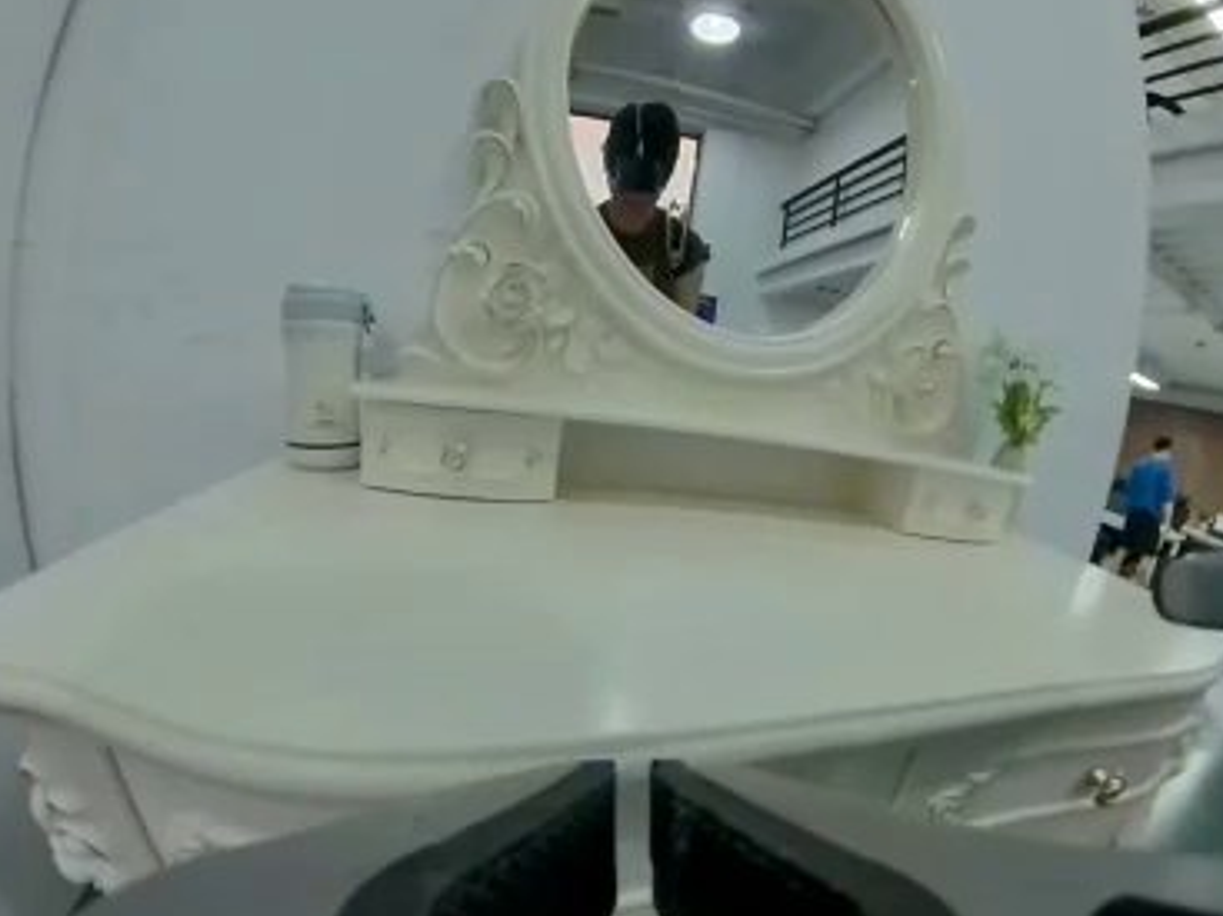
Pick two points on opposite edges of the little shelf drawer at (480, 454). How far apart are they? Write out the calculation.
True span: about 17.0 cm
Edges: (365, 443), (557, 462)
Apparent span = sqrt((557 - 365)^2 + (462 - 443)^2) = 193 px
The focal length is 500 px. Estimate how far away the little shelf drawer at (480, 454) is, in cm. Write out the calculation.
Distance from the camera = focal length * true span / apparent span = 500 * 17.0 / 193 = 44.0 cm
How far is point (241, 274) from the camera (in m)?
0.456
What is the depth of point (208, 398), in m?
0.486
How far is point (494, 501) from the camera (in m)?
0.434
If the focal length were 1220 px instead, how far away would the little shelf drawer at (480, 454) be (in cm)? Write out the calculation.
Distance from the camera = focal length * true span / apparent span = 1220 * 17.0 / 193 = 107.5 cm
